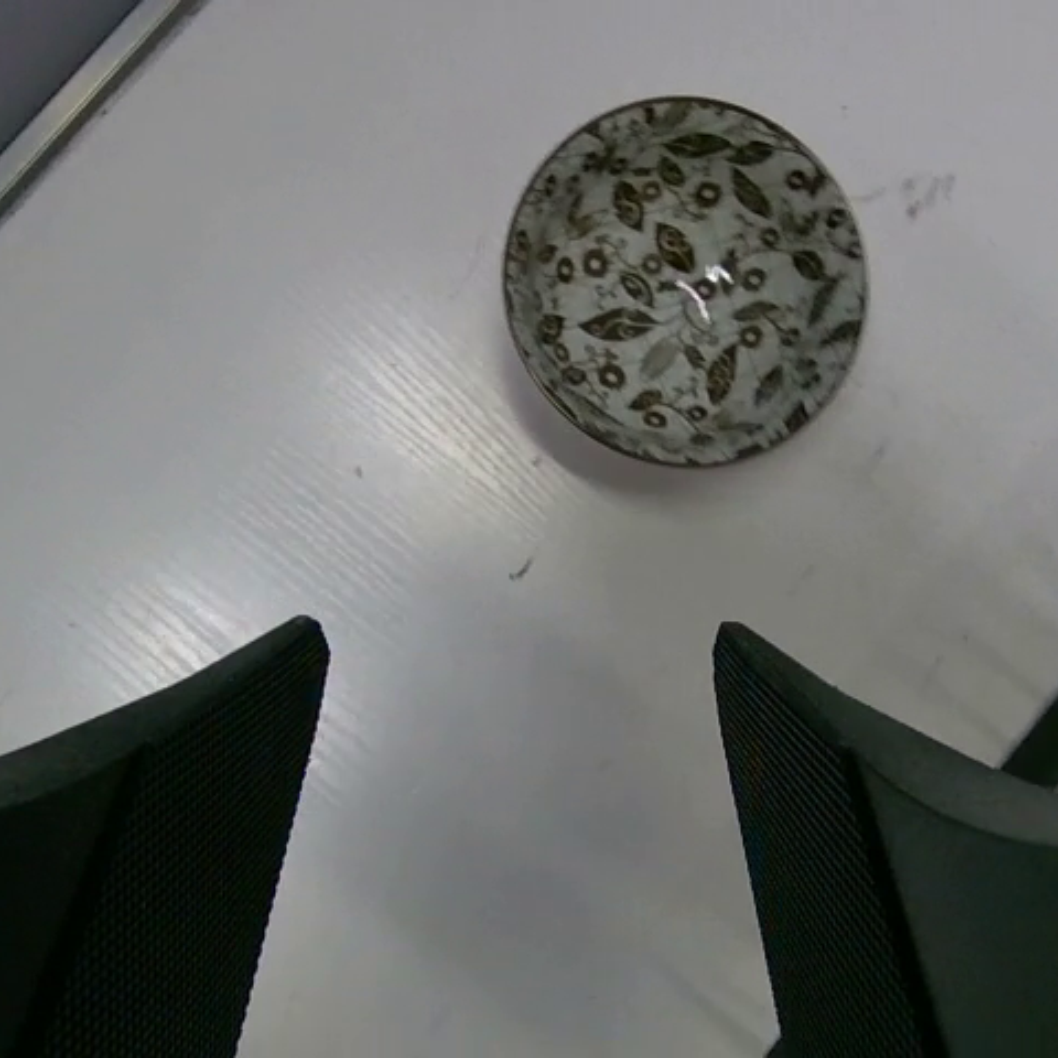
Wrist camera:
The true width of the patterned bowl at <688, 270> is 0.116 m.
